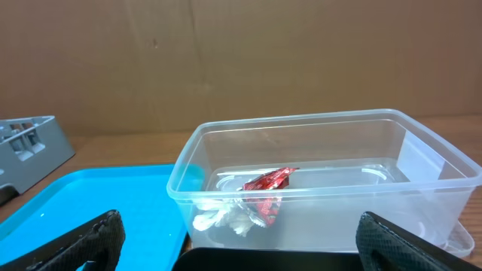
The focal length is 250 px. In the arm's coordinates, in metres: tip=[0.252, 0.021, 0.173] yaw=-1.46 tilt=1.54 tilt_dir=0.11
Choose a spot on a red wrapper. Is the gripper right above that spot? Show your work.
Red wrapper: pixel (273, 180)
Where the gripper would land: below the picture
Offset right in the picture ≈ 0.032 m
Offset up in the picture ≈ 0.211 m
Picture right, in the arm's axes = (cos(yaw), sin(yaw)) = (cos(-1.46), sin(-1.46)) = (0.111, -0.994)
Picture up, in the arm's axes = (-sin(yaw), cos(yaw)) = (0.994, 0.111)
Move = offset right × picture right + offset up × picture up = 0.032 × (0.111, -0.994) + 0.211 × (0.994, 0.111) = (0.213, -0.008) m
Target = tip + move = (0.252, 0.021) + (0.213, -0.008) = (0.465, 0.013) m
Length of the move = √(0.213² + (-0.008)²) = 0.213 m
Lined up (within 0.02 m)? 0.213 ≥ 0.02, so no
